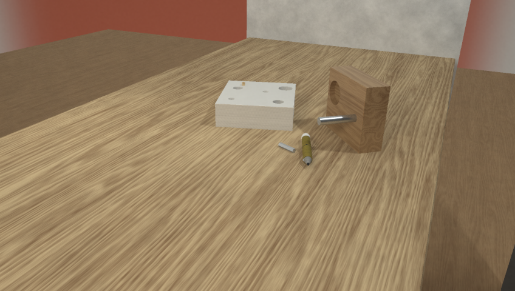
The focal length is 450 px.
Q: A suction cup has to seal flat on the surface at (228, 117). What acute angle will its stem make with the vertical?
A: 90°
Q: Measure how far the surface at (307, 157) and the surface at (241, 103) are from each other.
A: 20 cm
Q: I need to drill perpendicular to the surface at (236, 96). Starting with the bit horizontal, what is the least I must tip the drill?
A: 89°
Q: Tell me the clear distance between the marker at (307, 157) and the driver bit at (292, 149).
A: 1 cm
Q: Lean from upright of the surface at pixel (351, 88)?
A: 0°
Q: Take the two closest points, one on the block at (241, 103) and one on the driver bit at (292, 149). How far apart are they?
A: 7 cm
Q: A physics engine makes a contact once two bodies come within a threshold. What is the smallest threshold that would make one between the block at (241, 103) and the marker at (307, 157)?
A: 5 cm
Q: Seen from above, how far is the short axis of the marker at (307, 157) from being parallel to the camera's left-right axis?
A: 3°
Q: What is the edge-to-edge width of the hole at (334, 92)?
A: 5 cm
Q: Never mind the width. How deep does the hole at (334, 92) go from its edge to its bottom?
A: 1 cm
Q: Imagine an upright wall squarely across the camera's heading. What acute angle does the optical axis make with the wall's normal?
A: 24°
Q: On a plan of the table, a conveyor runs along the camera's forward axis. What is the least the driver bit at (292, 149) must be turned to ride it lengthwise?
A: 43°
